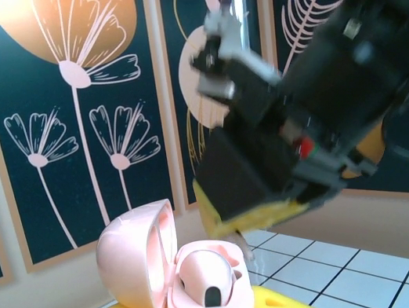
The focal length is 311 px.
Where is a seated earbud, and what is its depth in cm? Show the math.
Pixel: (206, 282)
Endpoints: (186, 256), (229, 299)
Size in the image = sqrt((229 - 186)**2 + (299 - 256)**2) = 61 px
True size ~ 1.4 cm
Depth = focal length * true size / size in the image = 311 * 1.4 / 61 = 7.1 cm
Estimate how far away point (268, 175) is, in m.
0.160
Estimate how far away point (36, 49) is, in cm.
48.7
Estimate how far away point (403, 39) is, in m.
0.132
